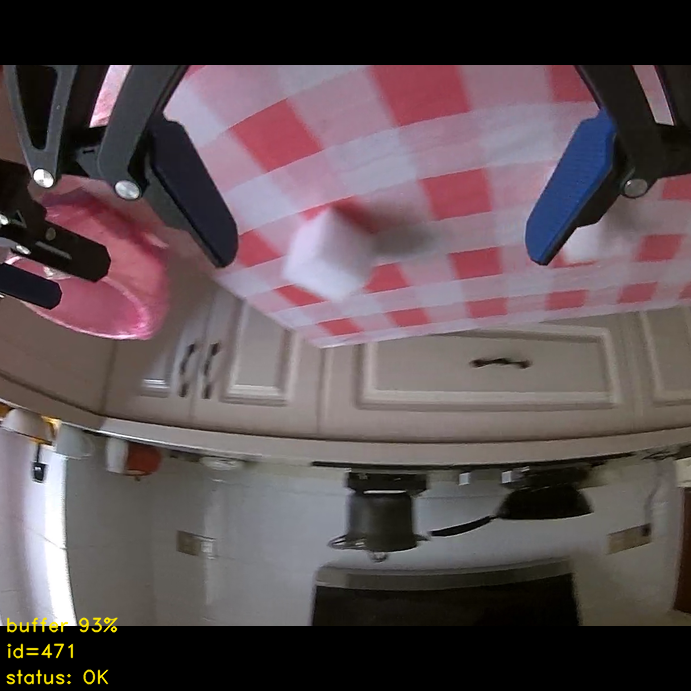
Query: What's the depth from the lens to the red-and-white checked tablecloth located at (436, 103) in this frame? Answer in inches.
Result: 7.5 inches.
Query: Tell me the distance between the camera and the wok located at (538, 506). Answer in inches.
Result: 28.9 inches.
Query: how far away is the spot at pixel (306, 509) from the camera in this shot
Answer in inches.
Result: 44.8 inches.
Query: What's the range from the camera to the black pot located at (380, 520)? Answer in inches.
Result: 31.4 inches.
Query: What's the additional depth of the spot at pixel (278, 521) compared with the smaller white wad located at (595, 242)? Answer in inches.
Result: 35.7 inches.
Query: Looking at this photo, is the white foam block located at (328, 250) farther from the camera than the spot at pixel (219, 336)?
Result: No.
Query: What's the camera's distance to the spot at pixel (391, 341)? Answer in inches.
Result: 28.7 inches.
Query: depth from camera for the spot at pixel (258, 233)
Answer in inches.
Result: 13.6 inches.
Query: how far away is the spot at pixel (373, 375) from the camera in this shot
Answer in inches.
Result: 27.8 inches.
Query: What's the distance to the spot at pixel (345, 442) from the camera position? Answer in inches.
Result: 26.0 inches.
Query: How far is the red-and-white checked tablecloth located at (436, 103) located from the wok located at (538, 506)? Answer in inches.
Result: 35.8 inches.
